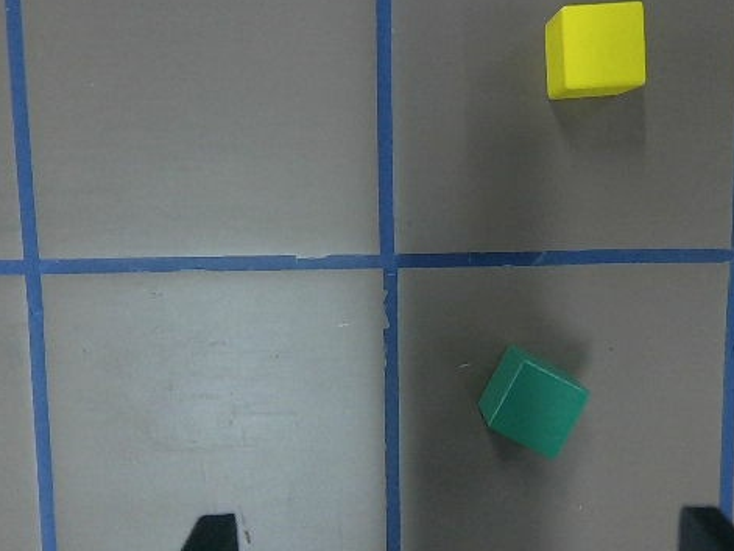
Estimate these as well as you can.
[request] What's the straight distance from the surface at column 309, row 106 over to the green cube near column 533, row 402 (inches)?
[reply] 9.5
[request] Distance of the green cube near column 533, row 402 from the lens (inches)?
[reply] 17.8
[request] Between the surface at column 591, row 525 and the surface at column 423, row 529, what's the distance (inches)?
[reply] 4.8
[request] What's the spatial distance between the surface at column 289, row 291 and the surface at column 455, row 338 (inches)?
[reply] 4.7
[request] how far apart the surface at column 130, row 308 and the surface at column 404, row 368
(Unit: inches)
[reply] 7.5
